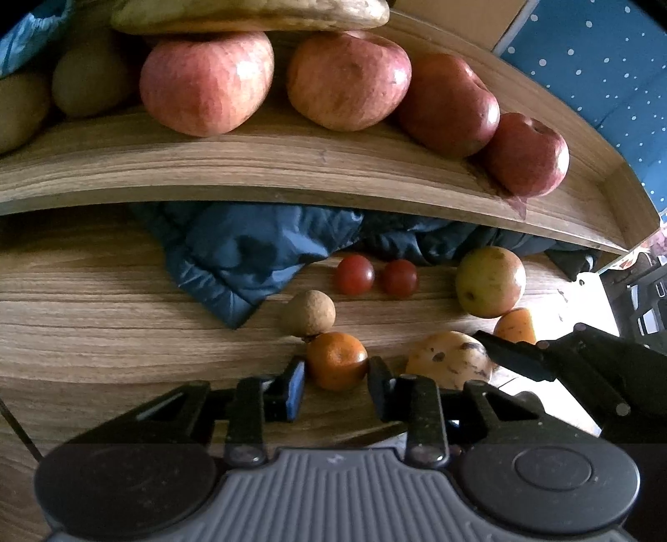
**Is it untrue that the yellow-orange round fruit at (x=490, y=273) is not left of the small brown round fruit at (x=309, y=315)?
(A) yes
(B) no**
B

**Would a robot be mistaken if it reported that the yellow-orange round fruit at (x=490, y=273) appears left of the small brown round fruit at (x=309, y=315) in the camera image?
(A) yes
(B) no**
A

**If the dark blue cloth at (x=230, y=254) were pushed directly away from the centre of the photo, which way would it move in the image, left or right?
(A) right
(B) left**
B

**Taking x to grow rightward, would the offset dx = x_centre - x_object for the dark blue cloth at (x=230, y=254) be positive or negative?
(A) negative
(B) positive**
B

